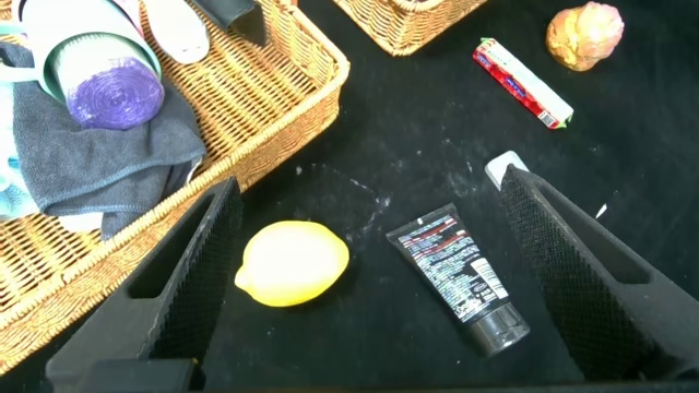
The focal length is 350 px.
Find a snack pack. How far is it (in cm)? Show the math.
Location: (522, 83)
Opposite edges: (479, 44), (566, 123)
Apparent span = √((566 - 479)² + (123 - 44)²) = 118 px
Actual span ≈ 13.1 cm
Depth = focal length · actual span / apparent span = 350 · 13.1 / 118 = 38.9 cm
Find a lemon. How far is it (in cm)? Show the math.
Location: (292, 262)
Opposite edges: (260, 303), (321, 223)
Apparent span = √((321 - 260)² + (303 - 223)²) = 101 px
Actual span ≈ 7.5 cm
Depth = focal length · actual span / apparent span = 350 · 7.5 / 101 = 26.0 cm
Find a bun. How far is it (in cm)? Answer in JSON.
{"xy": [584, 35], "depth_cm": 39.9}
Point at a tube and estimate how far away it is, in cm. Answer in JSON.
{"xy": [459, 275], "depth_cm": 29.6}
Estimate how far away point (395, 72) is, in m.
0.402
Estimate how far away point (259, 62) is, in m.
0.373
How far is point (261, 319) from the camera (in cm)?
29.2
